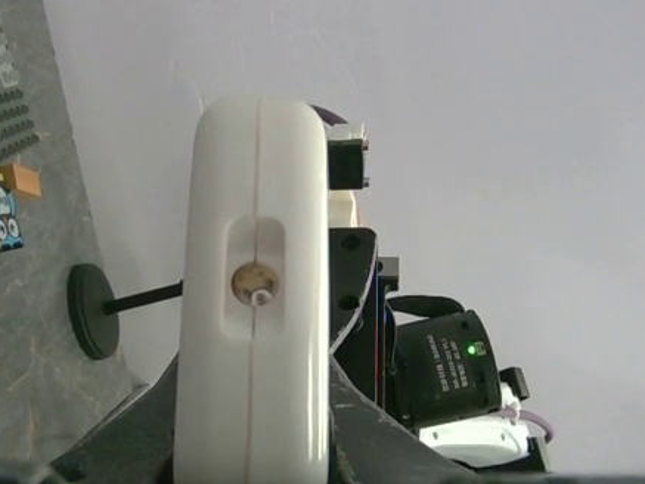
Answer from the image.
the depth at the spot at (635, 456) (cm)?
approx. 90.2 cm
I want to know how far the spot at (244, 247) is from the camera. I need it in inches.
approx. 2.8 in
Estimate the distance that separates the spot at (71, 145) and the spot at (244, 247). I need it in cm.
approx. 79.7 cm
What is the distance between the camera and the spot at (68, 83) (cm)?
approx. 86.1 cm
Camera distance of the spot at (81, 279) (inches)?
approx. 27.5 in
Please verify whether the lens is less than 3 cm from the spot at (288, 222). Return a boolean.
false
